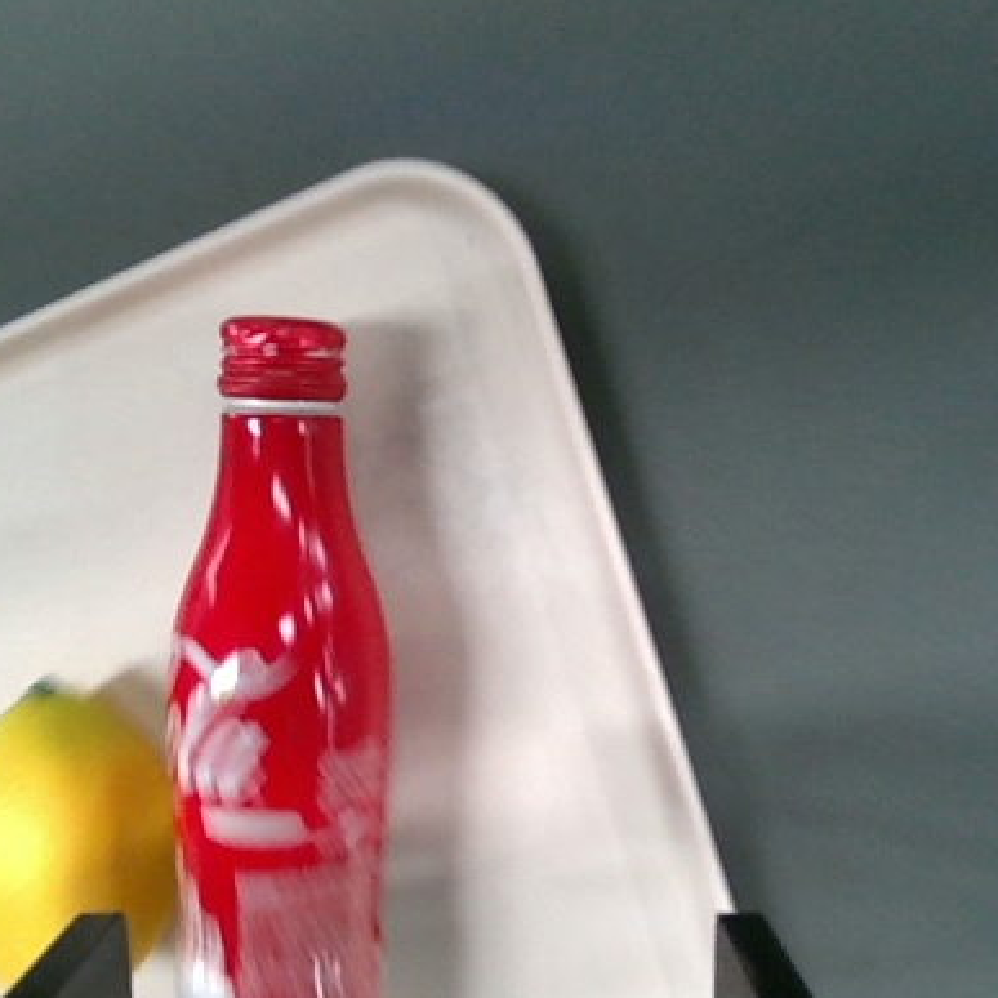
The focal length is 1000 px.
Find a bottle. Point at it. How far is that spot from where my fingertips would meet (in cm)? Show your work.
Where the fingertips would meet: pixel (410, 933), depth: about 15.5 cm
Bottle: pixel (277, 798), depth: about 21.5 cm
Forward = object depth - fingertip depth = 21.5 - 15.5 = 6.0 cm
Right of the fingertips: about -3.3 cm
Down from the fingertips: about -0.9 cm
Straight-line distance = sqrt(forward^2 + right^2 + down^2) = sqrt(6.0^2 + (-3.3)^2 + (-0.9)^2) = 6.9 cm
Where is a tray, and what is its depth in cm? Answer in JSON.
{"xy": [527, 720], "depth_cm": 25.4}
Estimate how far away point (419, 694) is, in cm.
25.9
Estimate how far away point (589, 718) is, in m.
0.250
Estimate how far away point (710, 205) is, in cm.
23.1
